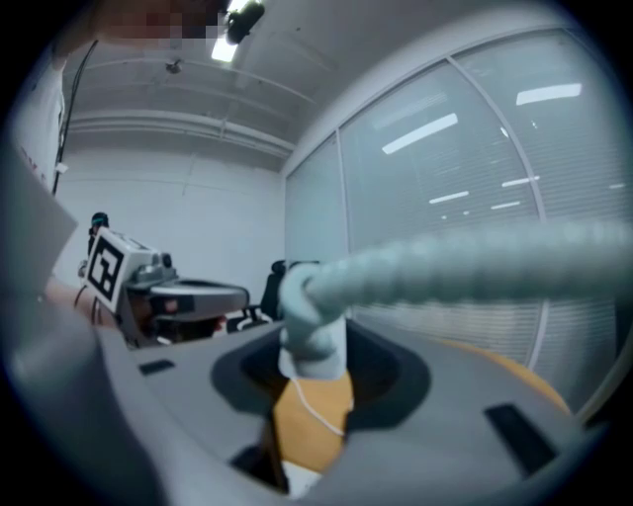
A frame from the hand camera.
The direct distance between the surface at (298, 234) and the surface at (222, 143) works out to 6.0 ft.
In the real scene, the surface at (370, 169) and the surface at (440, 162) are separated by 1.5 ft, point to point.
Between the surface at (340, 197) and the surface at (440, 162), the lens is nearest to the surface at (440, 162).
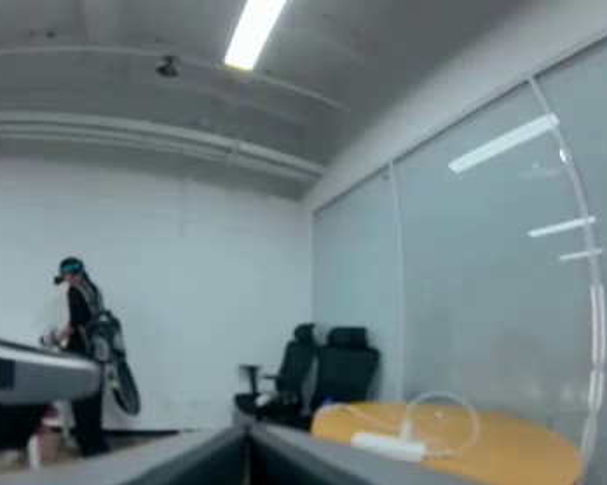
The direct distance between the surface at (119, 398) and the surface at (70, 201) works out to 6.2 ft.
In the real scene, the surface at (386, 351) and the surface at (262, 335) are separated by 4.1 ft, point to point.
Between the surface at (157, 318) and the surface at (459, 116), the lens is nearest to the surface at (459, 116).
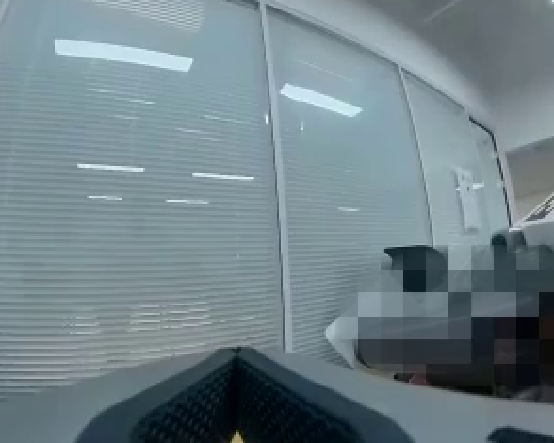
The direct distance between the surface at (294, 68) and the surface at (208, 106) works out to 1.7 ft.
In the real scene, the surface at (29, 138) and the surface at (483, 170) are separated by 10.2 ft, point to point.
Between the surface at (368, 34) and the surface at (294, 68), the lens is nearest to the surface at (294, 68).
